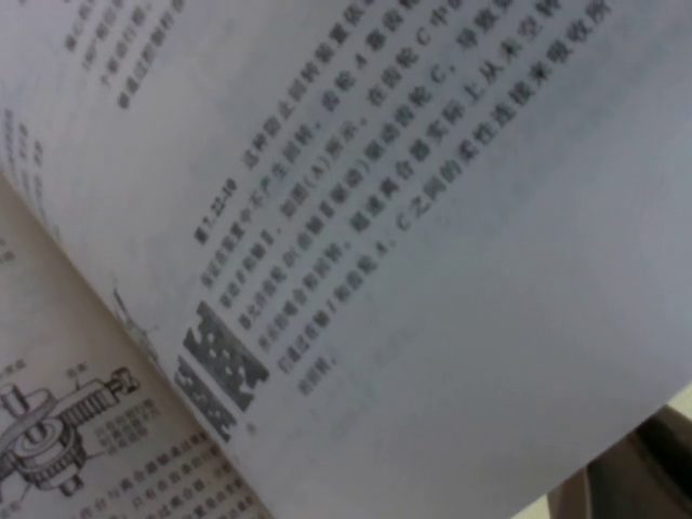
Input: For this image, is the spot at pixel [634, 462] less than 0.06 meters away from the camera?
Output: no
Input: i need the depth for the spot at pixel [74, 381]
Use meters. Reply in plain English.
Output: About 0.178 meters.
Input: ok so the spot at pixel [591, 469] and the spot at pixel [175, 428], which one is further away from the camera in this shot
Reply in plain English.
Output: The spot at pixel [175, 428] is further away.
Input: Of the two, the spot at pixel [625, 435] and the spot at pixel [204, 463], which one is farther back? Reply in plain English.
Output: I'd go with the spot at pixel [204, 463].
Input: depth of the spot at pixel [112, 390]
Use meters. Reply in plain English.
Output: 0.179 meters from the camera.
